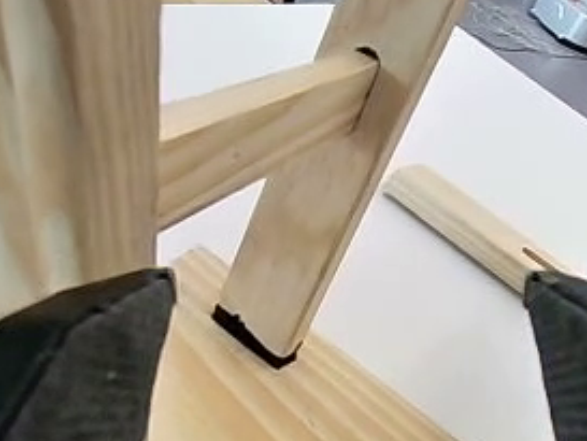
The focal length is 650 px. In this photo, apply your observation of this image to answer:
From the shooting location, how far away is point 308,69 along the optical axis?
18.9 centimetres

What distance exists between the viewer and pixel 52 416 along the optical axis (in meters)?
0.065

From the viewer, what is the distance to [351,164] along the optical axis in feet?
0.747

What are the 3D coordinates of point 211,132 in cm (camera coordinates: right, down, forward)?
(-1.8, -1.9, 14.3)

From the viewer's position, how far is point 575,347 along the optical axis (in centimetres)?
8.0

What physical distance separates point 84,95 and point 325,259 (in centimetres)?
16.6

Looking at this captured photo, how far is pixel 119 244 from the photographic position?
111 mm

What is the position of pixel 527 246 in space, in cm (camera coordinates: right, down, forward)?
(15.5, 1.7, 42.0)

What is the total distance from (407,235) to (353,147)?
201 millimetres

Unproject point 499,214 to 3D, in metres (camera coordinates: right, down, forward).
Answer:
(0.156, -0.005, 0.480)

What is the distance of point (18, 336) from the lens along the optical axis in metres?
0.069

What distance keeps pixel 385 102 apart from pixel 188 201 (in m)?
0.091

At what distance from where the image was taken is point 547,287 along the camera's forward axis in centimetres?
9.0

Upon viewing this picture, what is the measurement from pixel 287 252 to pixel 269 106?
10.1 centimetres

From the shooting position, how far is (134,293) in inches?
3.27

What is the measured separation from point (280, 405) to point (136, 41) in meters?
0.201

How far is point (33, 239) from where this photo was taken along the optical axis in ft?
0.346

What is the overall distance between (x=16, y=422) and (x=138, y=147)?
5.3cm
